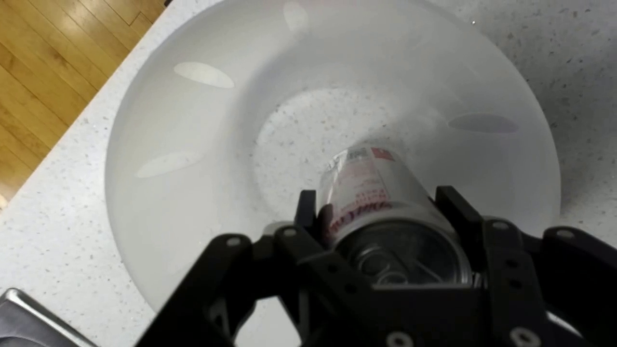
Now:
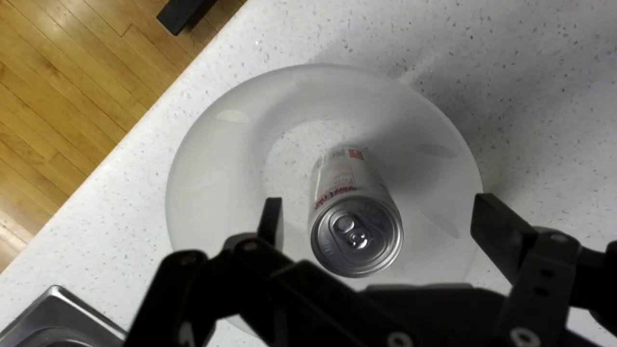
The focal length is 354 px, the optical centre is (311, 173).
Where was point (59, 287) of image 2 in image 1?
[16, 291]
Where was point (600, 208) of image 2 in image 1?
out of view
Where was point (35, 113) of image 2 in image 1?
[43, 104]
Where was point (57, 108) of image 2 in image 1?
[65, 100]
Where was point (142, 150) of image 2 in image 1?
[105, 126]
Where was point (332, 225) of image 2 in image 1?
moved
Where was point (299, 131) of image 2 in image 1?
[298, 103]
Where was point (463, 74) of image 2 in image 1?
[517, 27]
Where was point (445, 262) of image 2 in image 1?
hidden
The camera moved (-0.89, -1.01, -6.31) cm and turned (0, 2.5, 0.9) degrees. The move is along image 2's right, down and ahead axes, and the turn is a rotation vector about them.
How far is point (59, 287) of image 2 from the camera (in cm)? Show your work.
In image 1: (16, 291)
Lens distortion: small
With the camera's turn undone = (16, 291) rotated by (0, -2.5, -0.9) degrees = (-9, 300)
Disparity in x = -9 - 59 = -68 px
Pixels from centre = -9 - 311 = -320 px
Depth = (focal length · move right - pixels from centre · move ahead) / disparity = (354 · (-0.89) - (-320) · (-6.31)) / (-68) = (-315.06 - 2019.2) / (-68) = -2334.26 / (-68) = 34.3 cm
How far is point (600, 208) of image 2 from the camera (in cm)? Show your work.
In image 1: out of view, so can't triangulate
Depth by eye ≈ 30.5 cm
